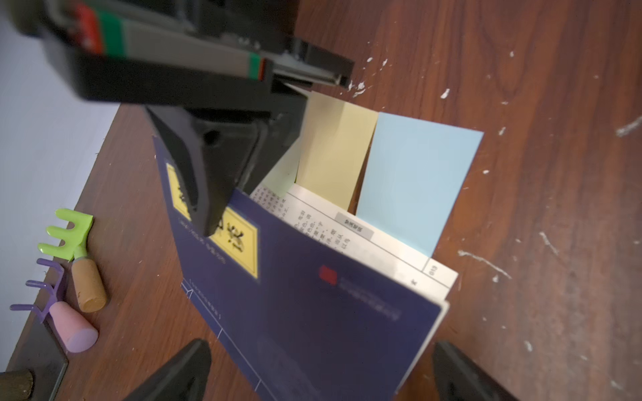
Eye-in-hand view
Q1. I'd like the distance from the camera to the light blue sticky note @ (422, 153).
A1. 0.150 m

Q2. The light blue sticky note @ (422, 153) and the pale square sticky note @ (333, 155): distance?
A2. 0.062 m

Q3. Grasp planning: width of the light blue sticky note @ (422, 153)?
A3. 0.062 m

